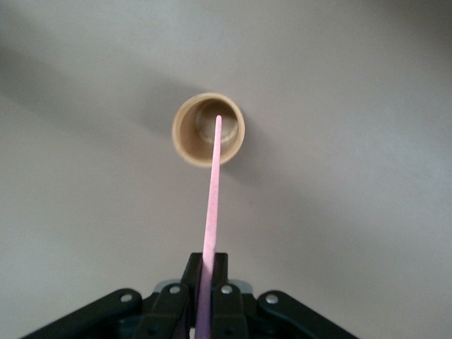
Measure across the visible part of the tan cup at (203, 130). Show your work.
True span: about 10.2 cm
Opposite edges: (172, 137), (244, 121)
Apparent span = sqrt((244 - 172)^2 + (137 - 121)^2) = 74 px
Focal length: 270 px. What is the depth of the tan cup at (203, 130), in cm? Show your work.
Distance from the camera = focal length * true span / apparent span = 270 * 10.2 / 74 = 37.2 cm
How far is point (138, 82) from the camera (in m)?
0.416
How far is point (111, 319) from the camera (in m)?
0.099
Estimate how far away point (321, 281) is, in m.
0.492
